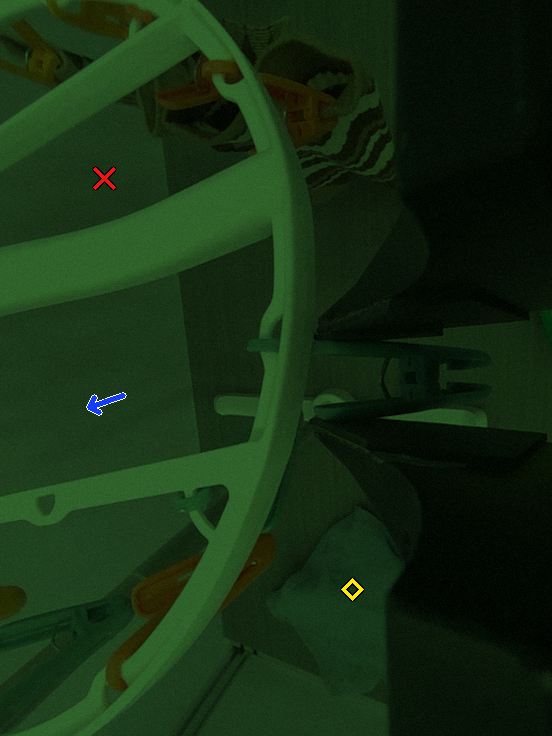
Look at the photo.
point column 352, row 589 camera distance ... 58.2 centimetres.
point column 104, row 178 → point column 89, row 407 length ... 28.5 centimetres.
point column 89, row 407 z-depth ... 55.7 centimetres.
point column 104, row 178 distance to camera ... 55.5 centimetres.
